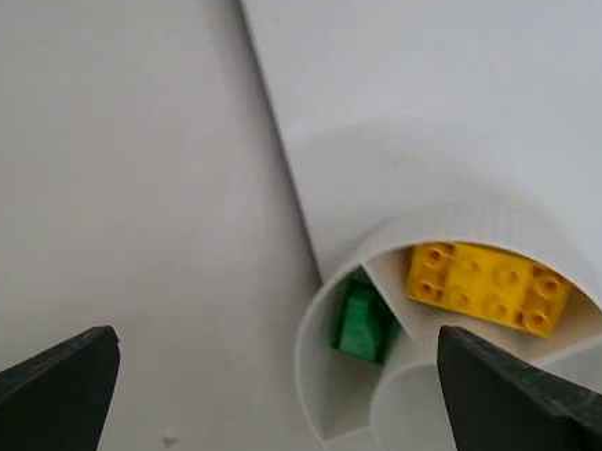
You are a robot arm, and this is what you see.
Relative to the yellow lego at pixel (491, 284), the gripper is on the left.
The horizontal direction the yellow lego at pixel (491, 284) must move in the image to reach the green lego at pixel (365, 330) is left.
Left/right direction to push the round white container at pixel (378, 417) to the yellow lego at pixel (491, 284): right.
